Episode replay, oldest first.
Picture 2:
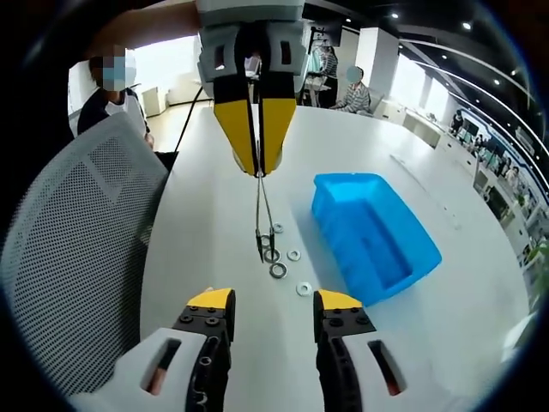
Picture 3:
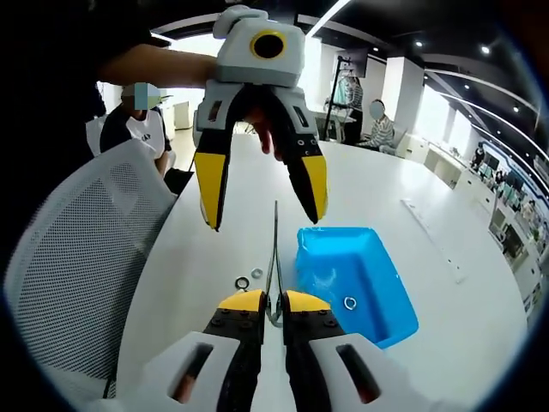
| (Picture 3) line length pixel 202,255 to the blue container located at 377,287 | 25.4 cm |
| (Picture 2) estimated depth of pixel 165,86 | 286.5 cm |
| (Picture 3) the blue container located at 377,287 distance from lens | 20.5 cm |
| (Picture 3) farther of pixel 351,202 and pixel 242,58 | Pixel 351,202 |
